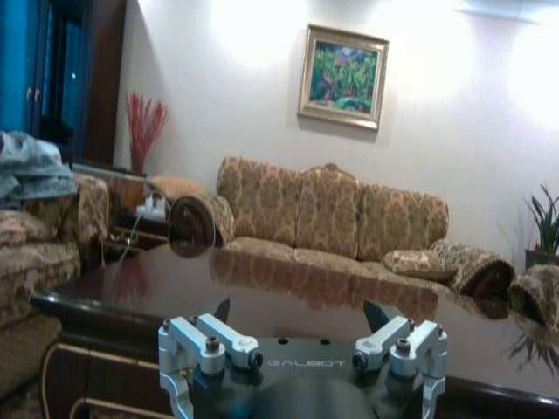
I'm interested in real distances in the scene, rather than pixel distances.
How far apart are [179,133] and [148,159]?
1.199 ft

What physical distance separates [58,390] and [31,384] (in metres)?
0.727

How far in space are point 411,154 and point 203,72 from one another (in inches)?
84.73

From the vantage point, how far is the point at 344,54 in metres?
2.743

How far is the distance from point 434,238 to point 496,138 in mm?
1096

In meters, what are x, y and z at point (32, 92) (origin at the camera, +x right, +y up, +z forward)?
(-2.168, 0.772, 2.445)

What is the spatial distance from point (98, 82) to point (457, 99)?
336.8 centimetres

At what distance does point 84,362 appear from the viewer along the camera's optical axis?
2.373 feet

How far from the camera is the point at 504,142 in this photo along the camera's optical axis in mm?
2732

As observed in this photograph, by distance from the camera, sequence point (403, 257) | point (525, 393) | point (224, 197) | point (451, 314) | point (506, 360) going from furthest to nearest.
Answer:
point (224, 197) → point (403, 257) → point (451, 314) → point (506, 360) → point (525, 393)

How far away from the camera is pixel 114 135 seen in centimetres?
284.3

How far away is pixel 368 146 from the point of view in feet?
9.120

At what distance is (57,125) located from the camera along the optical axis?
2.500 metres

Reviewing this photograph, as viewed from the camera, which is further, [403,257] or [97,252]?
[403,257]

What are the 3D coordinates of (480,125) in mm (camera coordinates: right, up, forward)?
(1931, 625, 2735)

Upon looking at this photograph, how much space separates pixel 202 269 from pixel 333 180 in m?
1.658

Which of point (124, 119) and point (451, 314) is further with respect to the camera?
point (124, 119)

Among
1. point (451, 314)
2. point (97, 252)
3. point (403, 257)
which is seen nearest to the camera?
point (451, 314)

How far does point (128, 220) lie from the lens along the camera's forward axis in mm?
2030

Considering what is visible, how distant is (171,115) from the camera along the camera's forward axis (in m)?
2.829

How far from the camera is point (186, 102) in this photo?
282.4 cm

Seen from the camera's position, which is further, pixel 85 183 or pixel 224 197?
pixel 224 197

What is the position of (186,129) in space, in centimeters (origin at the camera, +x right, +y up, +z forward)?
(-96.3, 61.1, 282.9)
